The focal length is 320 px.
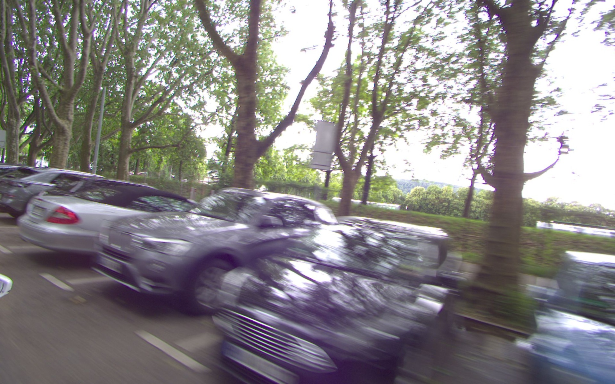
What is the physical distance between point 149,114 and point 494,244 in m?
27.9

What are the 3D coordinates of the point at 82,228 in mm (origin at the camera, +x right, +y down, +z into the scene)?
(-3537, 415, 4939)

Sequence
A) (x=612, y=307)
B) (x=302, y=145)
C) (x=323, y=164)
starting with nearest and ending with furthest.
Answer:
(x=612, y=307) → (x=323, y=164) → (x=302, y=145)

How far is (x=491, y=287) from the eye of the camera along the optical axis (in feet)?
19.1

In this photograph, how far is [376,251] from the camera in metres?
5.15

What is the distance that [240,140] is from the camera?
9.32 meters

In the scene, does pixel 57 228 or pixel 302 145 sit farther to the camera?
pixel 302 145

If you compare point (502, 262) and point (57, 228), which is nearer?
point (57, 228)

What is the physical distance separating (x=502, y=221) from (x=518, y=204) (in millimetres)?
389

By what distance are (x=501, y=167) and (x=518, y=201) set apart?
2.20 feet

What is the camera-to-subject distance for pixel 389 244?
5.42 m

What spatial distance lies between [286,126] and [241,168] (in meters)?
1.84

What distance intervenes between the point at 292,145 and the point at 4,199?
2744 cm

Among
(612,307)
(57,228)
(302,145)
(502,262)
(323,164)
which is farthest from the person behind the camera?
(302,145)

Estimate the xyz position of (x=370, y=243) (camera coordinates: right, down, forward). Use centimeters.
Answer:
(89, 59, 454)

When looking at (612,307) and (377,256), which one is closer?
(612,307)

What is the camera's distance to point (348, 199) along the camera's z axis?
1544 cm

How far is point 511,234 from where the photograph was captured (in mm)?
5743

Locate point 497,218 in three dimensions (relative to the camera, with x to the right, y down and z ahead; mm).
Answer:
(3531, 321, 5919)

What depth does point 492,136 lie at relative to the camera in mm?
6101

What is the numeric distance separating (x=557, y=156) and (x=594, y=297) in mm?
12116

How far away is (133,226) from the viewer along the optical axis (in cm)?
381

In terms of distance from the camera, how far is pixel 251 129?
941 centimetres
